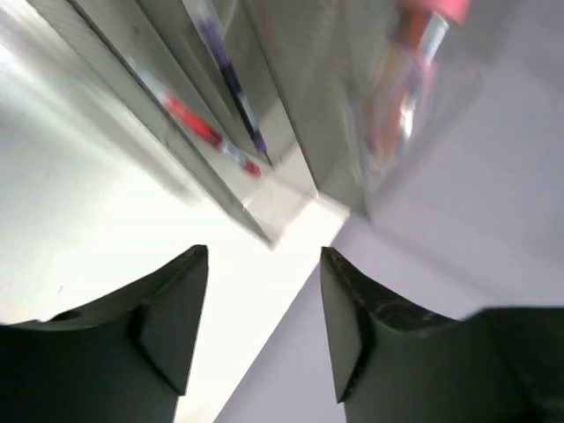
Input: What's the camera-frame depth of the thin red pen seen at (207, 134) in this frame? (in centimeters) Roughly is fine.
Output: 22
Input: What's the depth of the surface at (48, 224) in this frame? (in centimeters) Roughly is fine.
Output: 24
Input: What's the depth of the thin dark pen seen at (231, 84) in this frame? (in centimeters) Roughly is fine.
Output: 21
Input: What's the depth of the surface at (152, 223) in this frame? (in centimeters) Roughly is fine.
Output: 31
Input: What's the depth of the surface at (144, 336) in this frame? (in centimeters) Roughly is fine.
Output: 8
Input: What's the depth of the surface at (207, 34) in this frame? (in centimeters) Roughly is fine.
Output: 19
